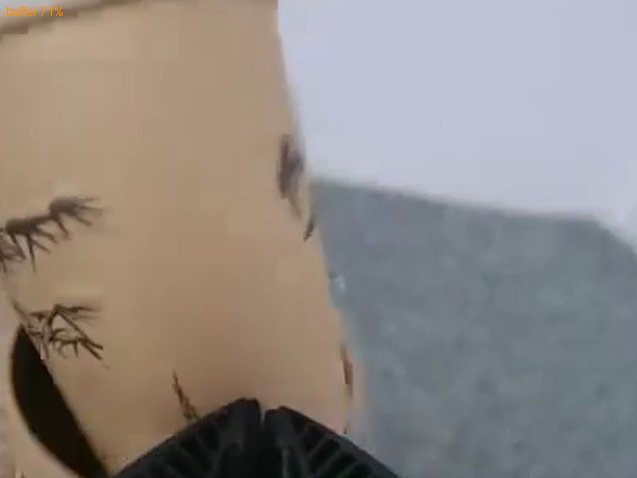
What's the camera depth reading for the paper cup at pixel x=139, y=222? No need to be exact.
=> About 125 millimeters.
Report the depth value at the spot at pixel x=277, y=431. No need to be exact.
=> About 118 millimeters.
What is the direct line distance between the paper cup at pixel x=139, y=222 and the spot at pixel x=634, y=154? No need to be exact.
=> About 539 millimeters.
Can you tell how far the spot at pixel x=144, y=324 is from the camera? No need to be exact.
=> About 133 millimeters.
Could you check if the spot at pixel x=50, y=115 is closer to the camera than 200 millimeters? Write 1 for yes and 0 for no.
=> 1
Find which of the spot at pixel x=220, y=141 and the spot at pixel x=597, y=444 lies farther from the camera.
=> The spot at pixel x=597, y=444.
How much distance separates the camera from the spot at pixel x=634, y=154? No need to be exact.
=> About 577 millimeters.
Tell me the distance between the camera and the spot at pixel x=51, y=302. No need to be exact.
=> About 133 millimeters.
